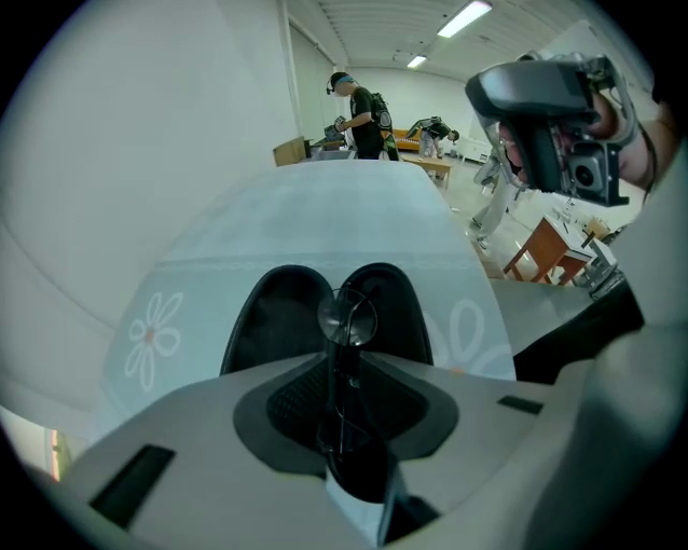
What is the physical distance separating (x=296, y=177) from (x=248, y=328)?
41.0 cm

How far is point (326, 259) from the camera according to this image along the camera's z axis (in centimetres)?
19.3

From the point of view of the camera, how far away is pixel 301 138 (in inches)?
47.34

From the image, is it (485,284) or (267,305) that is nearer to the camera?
(267,305)

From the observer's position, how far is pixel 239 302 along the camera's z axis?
0.164 m

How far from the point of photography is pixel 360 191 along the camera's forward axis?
0.299 m

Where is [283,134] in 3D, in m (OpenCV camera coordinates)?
(-0.476, -1.101, 0.986)

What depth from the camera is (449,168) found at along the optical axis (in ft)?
6.515

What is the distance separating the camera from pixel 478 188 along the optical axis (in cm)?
222.2

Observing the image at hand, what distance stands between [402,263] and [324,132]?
3257 millimetres

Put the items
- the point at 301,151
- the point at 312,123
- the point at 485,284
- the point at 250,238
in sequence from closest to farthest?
the point at 485,284 → the point at 250,238 → the point at 301,151 → the point at 312,123

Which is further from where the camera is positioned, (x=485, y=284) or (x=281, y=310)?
(x=485, y=284)

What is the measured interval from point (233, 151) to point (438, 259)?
99.9 cm

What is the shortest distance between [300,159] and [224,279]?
59.77 inches

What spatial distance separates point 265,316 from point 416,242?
193 millimetres

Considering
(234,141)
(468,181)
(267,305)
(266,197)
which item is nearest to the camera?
(267,305)

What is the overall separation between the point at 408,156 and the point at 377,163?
261.7 centimetres

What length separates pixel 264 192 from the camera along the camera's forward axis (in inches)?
13.45

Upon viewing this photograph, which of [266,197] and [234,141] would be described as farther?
[234,141]

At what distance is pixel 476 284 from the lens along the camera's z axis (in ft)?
0.510

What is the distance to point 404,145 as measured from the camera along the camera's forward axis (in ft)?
9.887

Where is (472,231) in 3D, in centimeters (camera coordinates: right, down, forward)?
(144.1, -48.5, 150.8)

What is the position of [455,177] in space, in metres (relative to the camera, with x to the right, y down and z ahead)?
(2.163, -1.886, 2.498)
